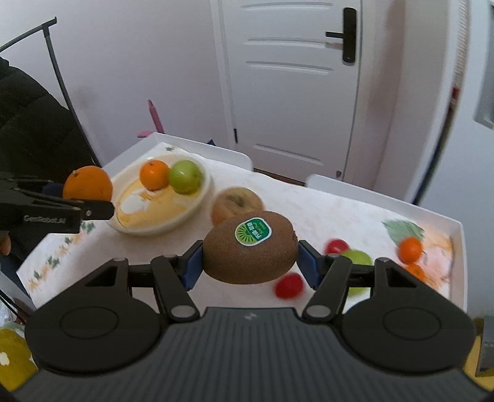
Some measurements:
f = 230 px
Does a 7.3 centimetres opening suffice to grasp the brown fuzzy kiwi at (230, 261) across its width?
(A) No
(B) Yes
(B)
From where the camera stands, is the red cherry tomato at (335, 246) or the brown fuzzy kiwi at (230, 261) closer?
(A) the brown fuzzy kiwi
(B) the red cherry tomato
(A)
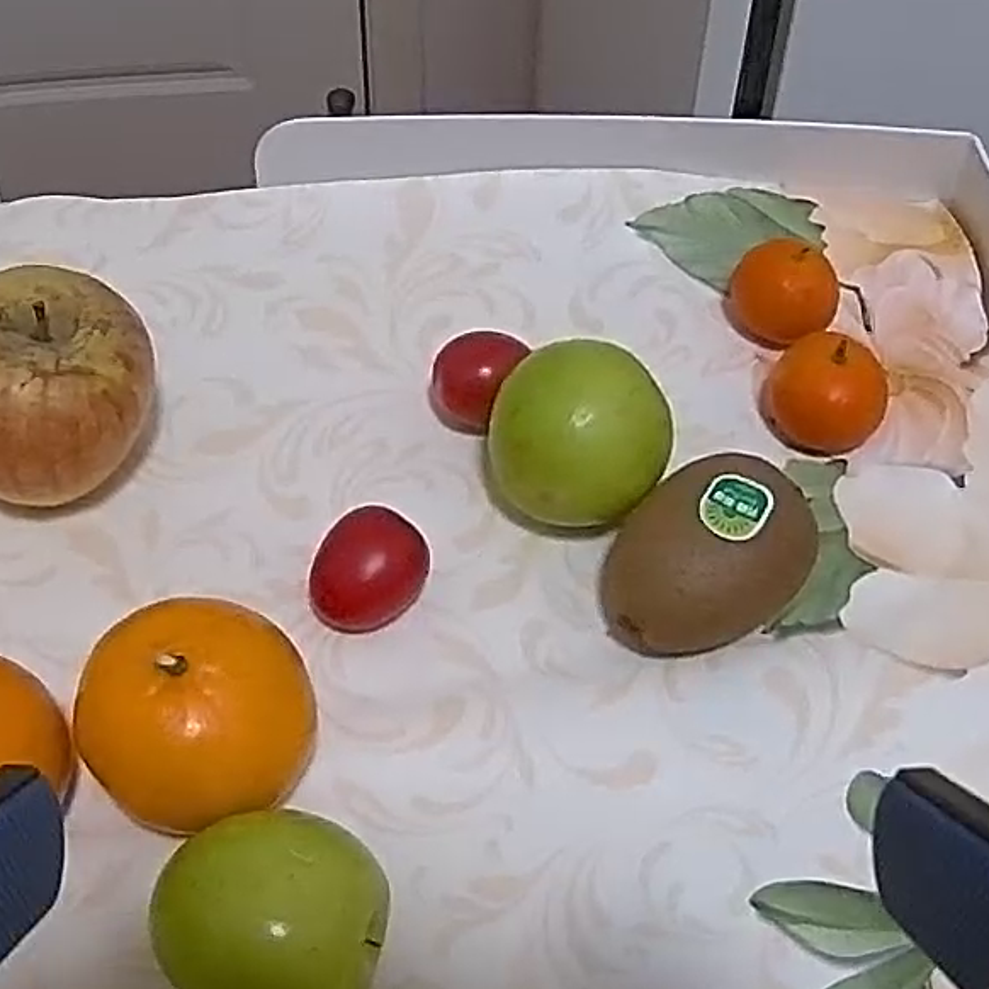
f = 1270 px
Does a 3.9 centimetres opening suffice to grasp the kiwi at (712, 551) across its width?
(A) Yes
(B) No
(B)
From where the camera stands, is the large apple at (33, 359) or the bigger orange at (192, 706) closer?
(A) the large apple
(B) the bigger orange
(B)
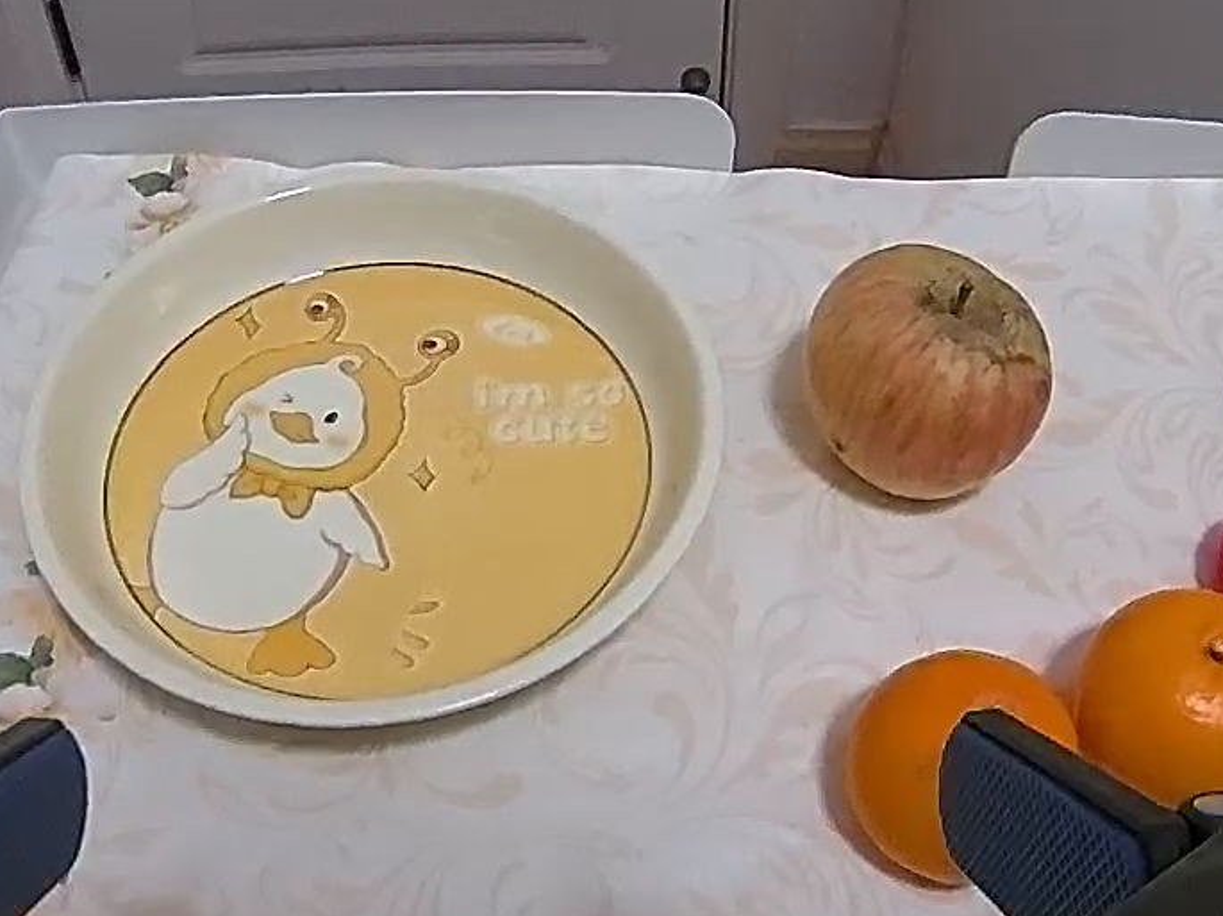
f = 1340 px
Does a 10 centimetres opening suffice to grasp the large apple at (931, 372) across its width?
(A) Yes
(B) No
(A)
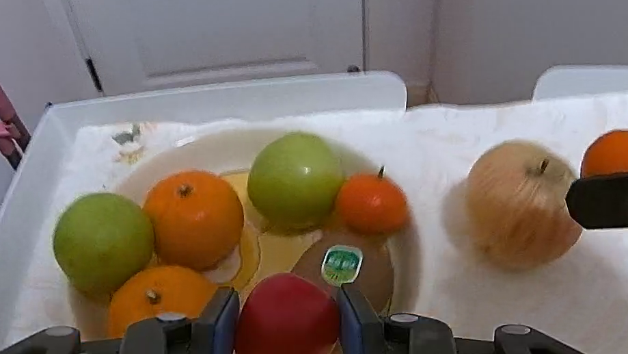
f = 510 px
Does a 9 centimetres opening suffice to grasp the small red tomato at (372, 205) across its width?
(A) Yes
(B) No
(A)
